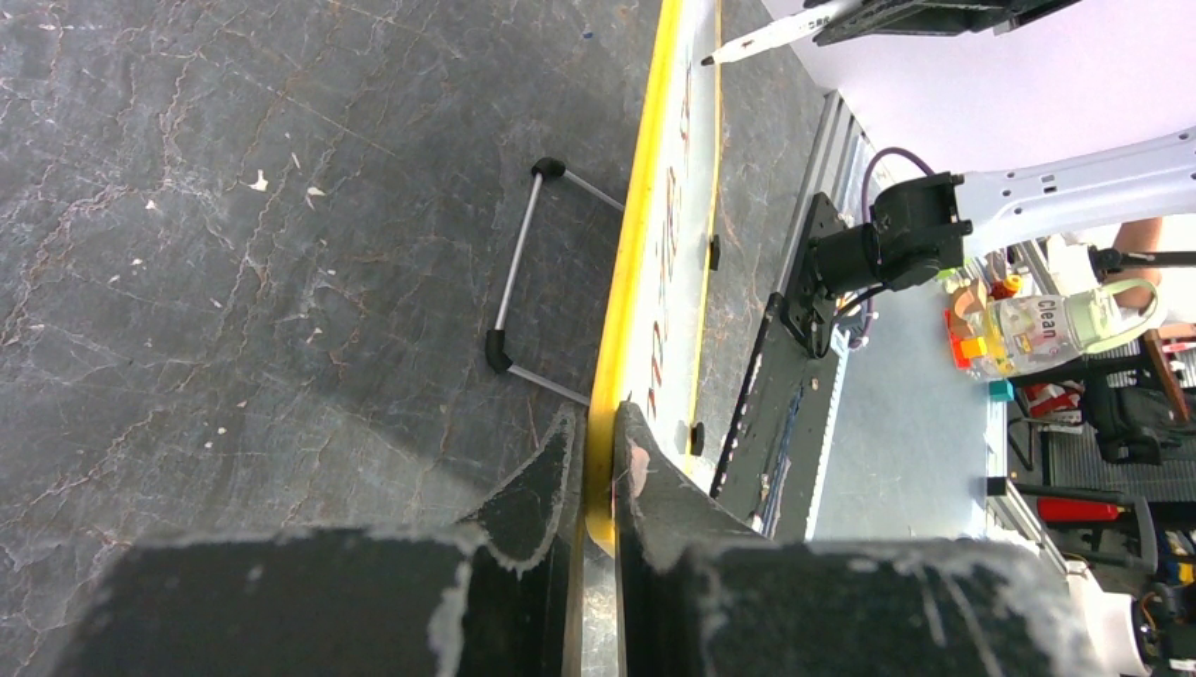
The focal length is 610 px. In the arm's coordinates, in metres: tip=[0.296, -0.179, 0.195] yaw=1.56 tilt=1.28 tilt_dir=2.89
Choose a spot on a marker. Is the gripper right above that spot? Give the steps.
Marker: pixel (728, 52)
Spot straight below the gripper: (352, 477)
Offset right in the picture ~ 0.078 m
Offset up in the picture ~ 0.166 m
Picture right, in the arm's axes = (cos(yaw), sin(yaw)) = (cos(1.56), sin(1.56)) = (0.011, 1.000)
Picture up, in the arm's axes = (-sin(yaw), cos(yaw)) = (-1.000, 0.011)
Move = offset right * picture right + offset up * picture up = 0.078 * (0.011, 1.000) + 0.166 * (-1.000, 0.011) = (-0.165, 0.080) m
Goal = tip + move = (0.296, -0.179) + (-0.165, 0.080) = (0.131, -0.099) m
Length of the move = sqrt((-0.165)**2 + 0.080**2) = 0.183 m
Lined up (within 0.02 m)? 0.183 >= 0.02, so no
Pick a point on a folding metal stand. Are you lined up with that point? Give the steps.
Folding metal stand: pixel (550, 169)
Spot straight below the gripper: (352, 477)
Offset right in the picture ~ 0.104 m
Offset up in the picture ~ 0.208 m
Picture right, in the arm's axes = (cos(yaw), sin(yaw)) = (cos(1.56), sin(1.56)) = (0.011, 1.000)
Picture up, in the arm's axes = (-sin(yaw), cos(yaw)) = (-1.000, 0.011)
Move = offset right * picture right + offset up * picture up = 0.104 * (0.011, 1.000) + 0.208 * (-1.000, 0.011) = (-0.207, 0.106) m
Goal = tip + move = (0.296, -0.179) + (-0.207, 0.106) = (0.089, -0.073) m
Length of the move = sqrt((-0.207)**2 + 0.106**2) = 0.233 m
Lined up (within 0.02 m)? 0.233 >= 0.02, so no
